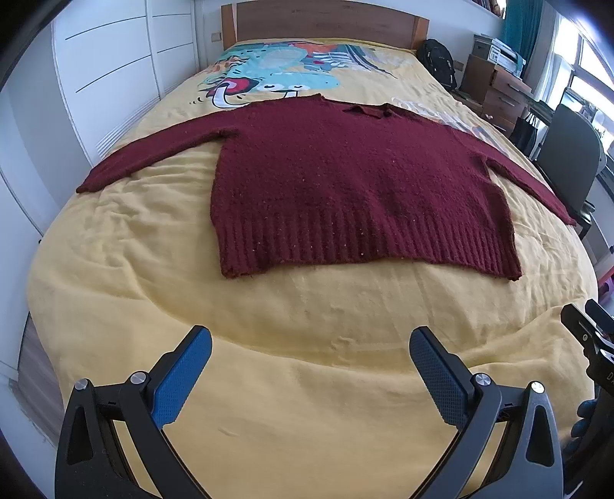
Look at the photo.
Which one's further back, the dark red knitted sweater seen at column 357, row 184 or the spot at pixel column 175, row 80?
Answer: the spot at pixel column 175, row 80
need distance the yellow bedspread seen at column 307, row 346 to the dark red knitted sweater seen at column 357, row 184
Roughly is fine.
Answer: approximately 8 in
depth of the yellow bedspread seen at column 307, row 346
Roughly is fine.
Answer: approximately 8 in
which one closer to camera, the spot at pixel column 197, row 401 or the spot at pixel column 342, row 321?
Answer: the spot at pixel column 197, row 401
